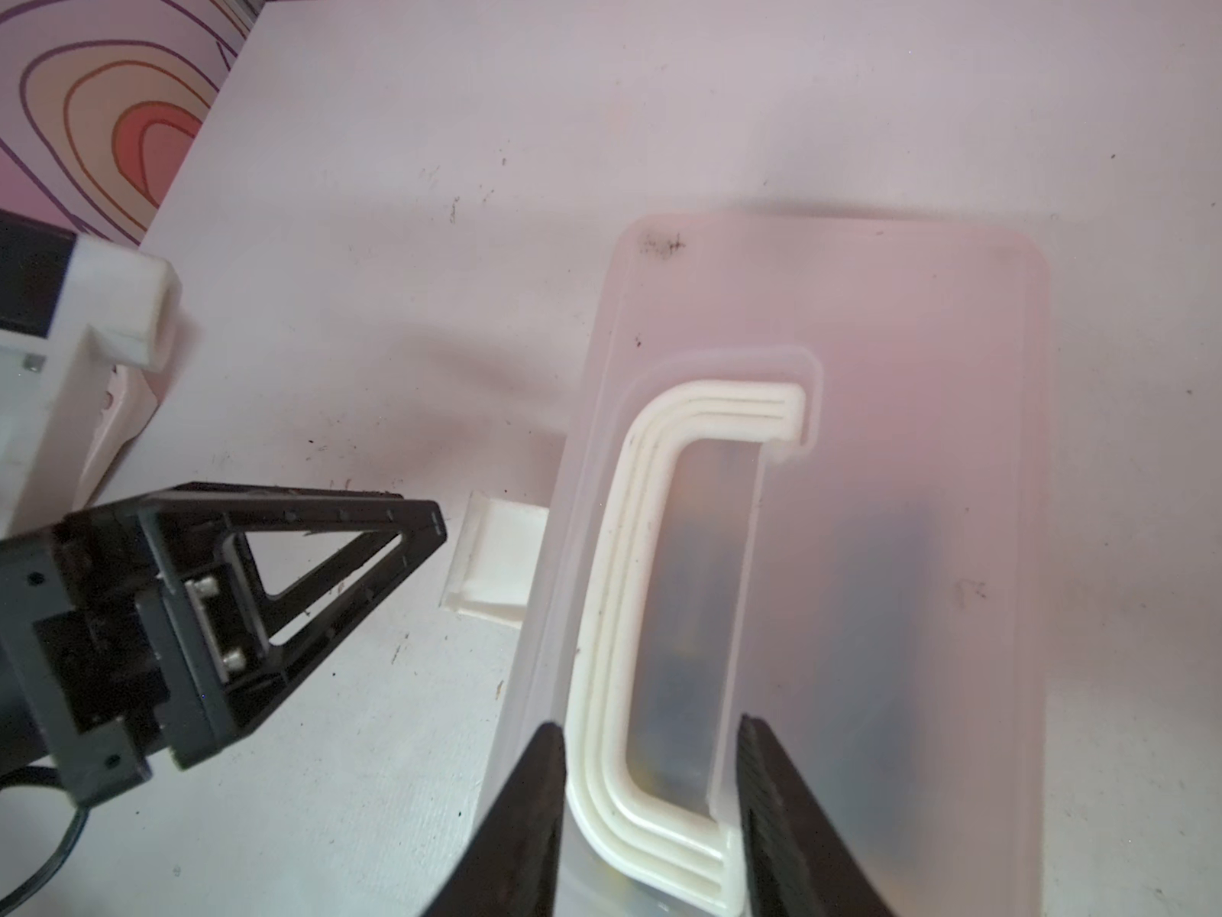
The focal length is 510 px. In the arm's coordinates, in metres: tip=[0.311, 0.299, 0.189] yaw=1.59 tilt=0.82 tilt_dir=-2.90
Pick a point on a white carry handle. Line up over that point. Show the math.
White carry handle: at (659, 842)
Going straight down, the gripper lands at: (682, 711)
Error right in the image ≈ -0.007 m
Error up in the image ≈ -0.029 m
Image right, in the arm's axes = (cos(yaw), sin(yaw)) = (cos(1.59), sin(1.59)) = (-0.019, 1.000)
Image up, in the arm's axes = (-sin(yaw), cos(yaw)) = (-1.000, -0.019)
Move = error right × image right + error up × image up = -0.007 × (-0.019, 1.000) + (-0.029) × (-1.000, -0.019) = (0.029, -0.006) m
Goal = tip + move = (0.311, 0.299) + (0.029, -0.006) = (0.340, 0.293) m
Length of the move = √(0.029² + (-0.006)²) = 0.030 m
Lined up before moving (within 0.02 m)? 0.030 ≥ 0.02, so no
